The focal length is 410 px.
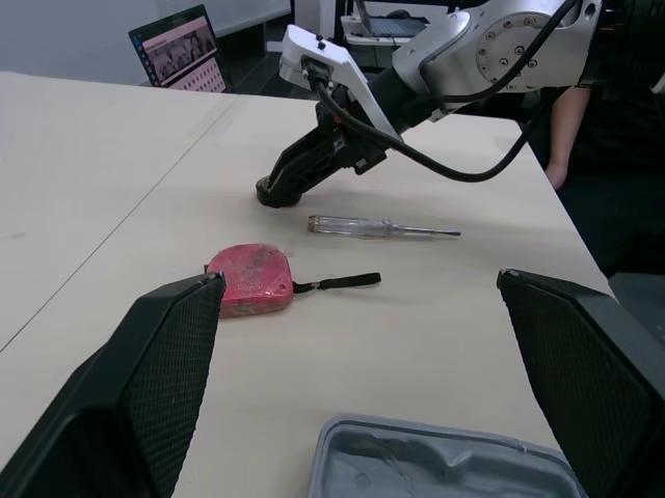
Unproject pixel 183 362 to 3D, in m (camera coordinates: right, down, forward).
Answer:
(-0.027, 0.020, 0.076)

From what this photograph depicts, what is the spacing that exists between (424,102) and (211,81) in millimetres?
812

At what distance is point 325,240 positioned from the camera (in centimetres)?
33.9

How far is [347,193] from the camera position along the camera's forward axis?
39.5 centimetres

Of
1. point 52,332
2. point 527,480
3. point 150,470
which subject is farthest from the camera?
point 52,332

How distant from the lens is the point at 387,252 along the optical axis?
0.329 meters

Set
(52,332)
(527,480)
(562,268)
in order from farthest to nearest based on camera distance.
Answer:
(562,268), (52,332), (527,480)

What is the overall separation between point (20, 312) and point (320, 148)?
0.239m

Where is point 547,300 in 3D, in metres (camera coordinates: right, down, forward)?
(0.044, 0.009, 0.081)

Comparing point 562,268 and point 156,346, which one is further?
point 562,268

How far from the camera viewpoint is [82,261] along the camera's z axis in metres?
0.313

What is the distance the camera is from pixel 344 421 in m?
0.201

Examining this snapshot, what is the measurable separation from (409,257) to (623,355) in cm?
26.4

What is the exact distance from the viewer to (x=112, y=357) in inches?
2.45

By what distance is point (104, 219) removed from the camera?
35.7 cm

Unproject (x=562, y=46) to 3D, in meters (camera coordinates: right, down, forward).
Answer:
(0.148, -0.132, 0.251)

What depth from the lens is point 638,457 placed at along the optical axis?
0.191 ft

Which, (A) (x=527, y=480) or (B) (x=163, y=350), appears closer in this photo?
(B) (x=163, y=350)

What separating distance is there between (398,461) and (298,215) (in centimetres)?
22.4

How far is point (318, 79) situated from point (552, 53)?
5.97 inches

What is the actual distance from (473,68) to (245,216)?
0.215 m

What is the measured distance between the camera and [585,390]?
69 mm
